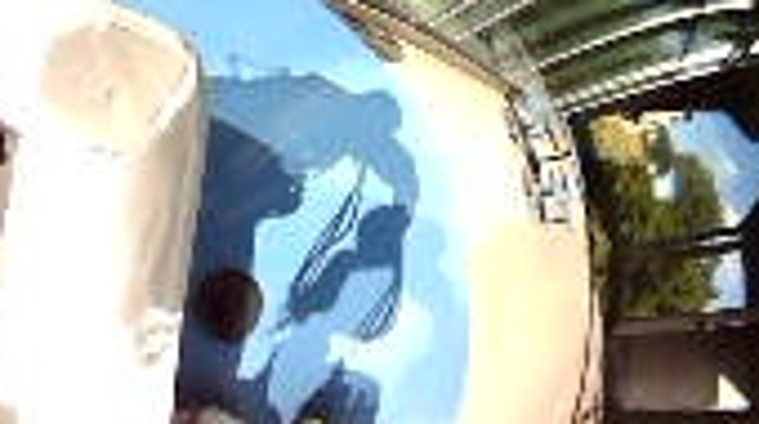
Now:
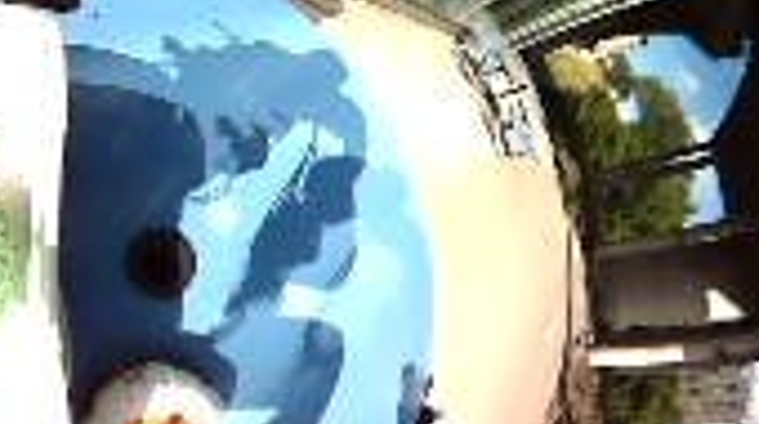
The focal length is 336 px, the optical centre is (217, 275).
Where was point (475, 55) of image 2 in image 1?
[524, 117]
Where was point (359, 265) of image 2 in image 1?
[398, 320]
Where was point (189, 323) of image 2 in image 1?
[245, 367]
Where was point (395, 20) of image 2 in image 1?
[450, 73]
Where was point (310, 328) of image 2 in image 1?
[351, 380]
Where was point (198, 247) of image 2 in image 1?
[265, 291]
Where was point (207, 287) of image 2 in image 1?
[261, 331]
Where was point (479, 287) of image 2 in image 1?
[500, 352]
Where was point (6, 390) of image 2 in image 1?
[54, 412]
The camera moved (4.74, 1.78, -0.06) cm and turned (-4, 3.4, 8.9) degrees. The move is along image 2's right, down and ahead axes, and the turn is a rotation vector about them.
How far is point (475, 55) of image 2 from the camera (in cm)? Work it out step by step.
Same point in image 1: (524, 117)
Lens distortion: too large to triangulate
Depth by eye ≈ 314.8 cm
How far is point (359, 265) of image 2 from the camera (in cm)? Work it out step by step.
Same point in image 1: (398, 320)
Lens distortion: too large to triangulate
Depth by eye ≈ 47.7 cm
